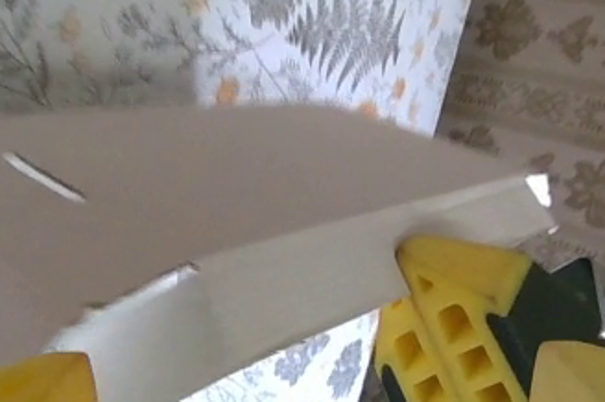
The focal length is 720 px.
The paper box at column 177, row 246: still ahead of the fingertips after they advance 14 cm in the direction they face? nope
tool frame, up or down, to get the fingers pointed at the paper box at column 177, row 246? down
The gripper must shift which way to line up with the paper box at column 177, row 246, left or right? left
